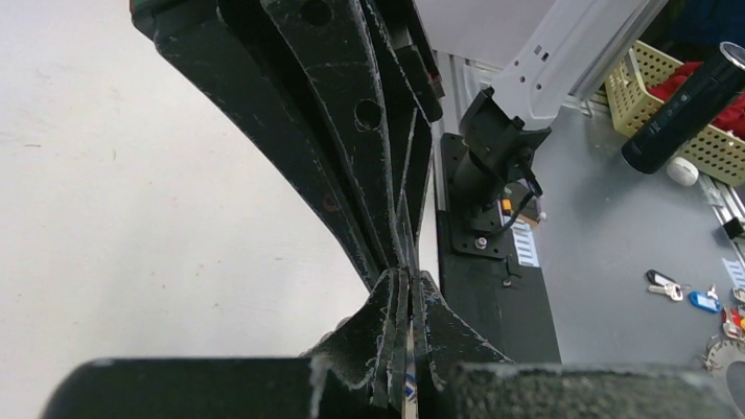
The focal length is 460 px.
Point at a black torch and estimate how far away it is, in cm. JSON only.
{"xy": [727, 72], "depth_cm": 60.3}
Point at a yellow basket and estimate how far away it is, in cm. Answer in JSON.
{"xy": [724, 158], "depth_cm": 77.9}
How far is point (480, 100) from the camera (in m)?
0.484
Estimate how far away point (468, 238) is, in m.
0.531
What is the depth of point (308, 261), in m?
0.454
